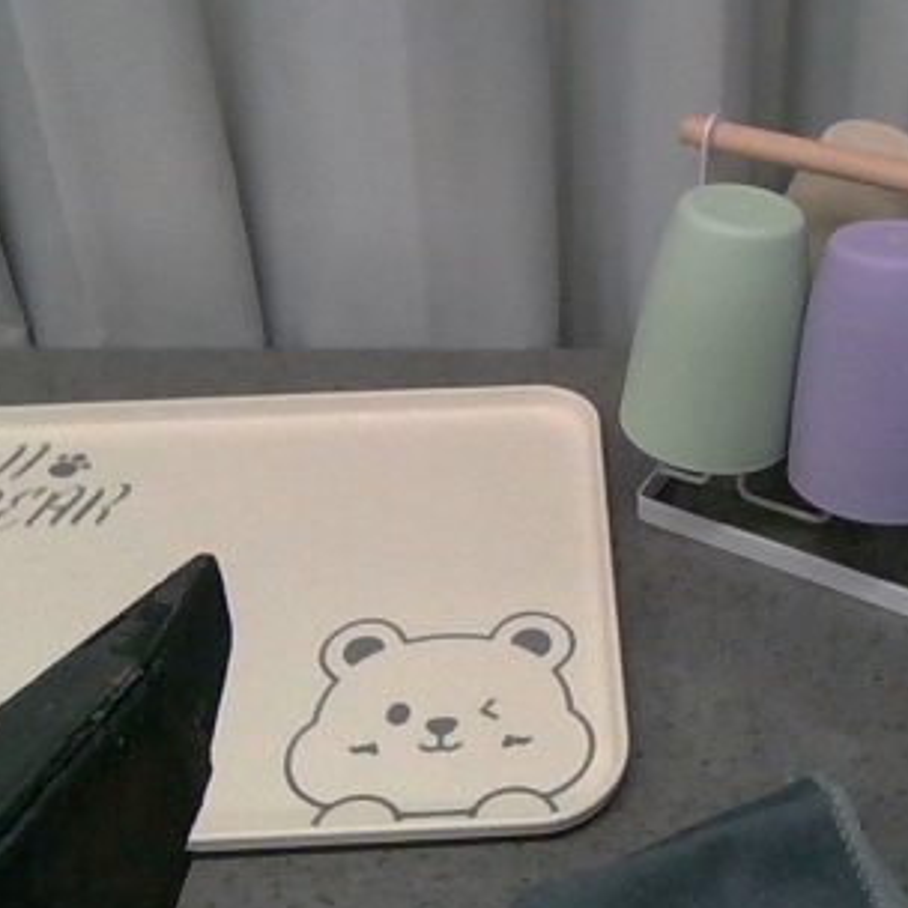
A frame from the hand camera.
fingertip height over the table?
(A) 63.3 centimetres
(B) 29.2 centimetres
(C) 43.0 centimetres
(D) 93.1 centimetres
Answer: B
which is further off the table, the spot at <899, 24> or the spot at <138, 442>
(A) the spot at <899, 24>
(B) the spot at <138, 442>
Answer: A
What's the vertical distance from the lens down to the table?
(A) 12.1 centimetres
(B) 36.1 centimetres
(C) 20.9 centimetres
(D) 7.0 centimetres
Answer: B
